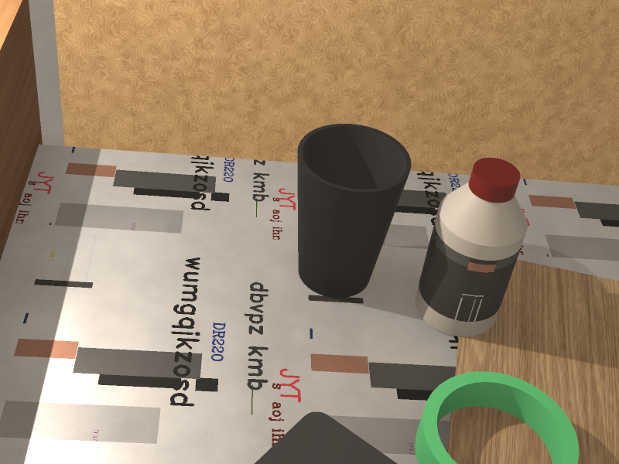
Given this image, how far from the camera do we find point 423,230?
71.6 centimetres

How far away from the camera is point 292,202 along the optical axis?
0.724m

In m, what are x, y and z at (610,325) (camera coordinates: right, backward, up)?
(0.215, -0.655, -0.067)

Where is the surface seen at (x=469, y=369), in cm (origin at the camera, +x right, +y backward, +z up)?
(10.6, -60.9, -9.1)

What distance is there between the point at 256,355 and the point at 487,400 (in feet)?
0.494

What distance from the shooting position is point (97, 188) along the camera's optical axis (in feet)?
2.333

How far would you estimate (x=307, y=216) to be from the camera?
23.94 inches

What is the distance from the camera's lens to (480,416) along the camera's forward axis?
0.580 meters

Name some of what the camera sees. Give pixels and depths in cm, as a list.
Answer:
- bottle [473,251]: 58.1 cm

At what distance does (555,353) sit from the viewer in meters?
0.629

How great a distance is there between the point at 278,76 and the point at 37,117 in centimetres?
27.6

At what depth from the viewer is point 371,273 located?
0.650m

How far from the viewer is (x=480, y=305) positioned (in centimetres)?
61.2

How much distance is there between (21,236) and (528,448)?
1.242 ft

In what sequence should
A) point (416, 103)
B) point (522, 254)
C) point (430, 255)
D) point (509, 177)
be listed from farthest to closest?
point (416, 103)
point (522, 254)
point (430, 255)
point (509, 177)

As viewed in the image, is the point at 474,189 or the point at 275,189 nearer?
the point at 474,189

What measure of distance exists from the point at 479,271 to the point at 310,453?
0.526 ft

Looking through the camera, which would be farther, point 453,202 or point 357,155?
point 357,155
